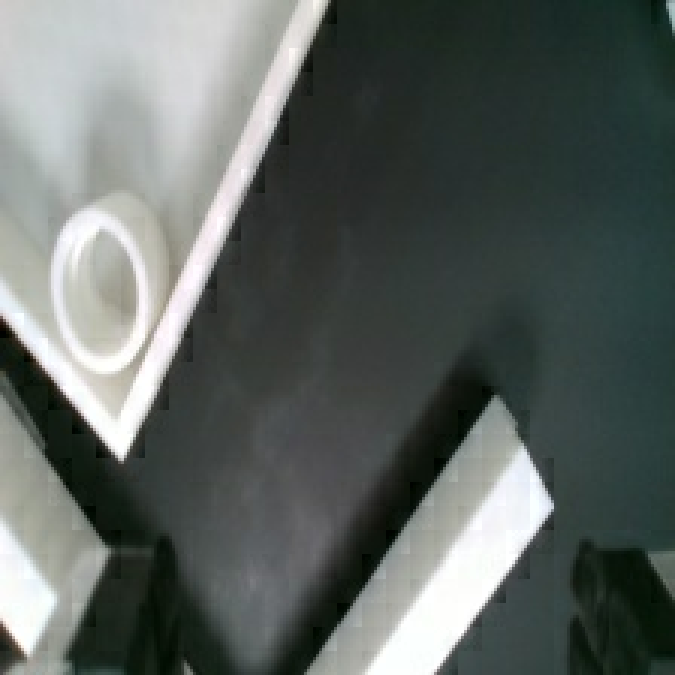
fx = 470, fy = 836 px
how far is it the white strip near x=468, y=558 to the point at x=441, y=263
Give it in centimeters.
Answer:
6.6 cm.
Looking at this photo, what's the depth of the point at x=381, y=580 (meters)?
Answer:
0.200 m.
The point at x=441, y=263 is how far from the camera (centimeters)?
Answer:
19.6 cm.
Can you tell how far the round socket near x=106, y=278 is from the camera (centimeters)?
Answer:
18.4 cm.
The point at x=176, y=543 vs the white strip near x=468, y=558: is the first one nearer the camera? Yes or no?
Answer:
No.
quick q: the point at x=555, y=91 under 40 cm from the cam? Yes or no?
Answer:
Yes.
